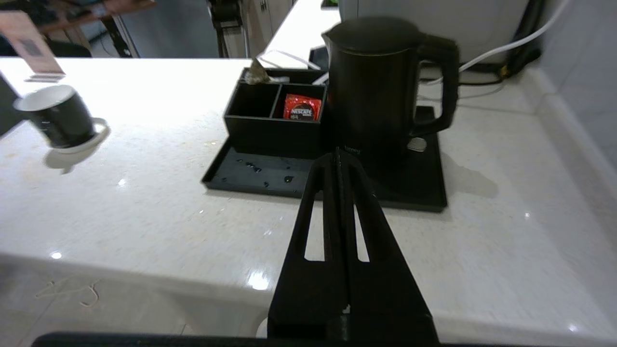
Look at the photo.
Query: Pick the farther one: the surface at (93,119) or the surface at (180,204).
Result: the surface at (93,119)
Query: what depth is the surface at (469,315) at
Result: 317 millimetres
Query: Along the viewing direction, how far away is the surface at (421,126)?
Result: 439 millimetres
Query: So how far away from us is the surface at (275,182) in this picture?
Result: 465 millimetres
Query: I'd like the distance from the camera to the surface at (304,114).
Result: 505 millimetres
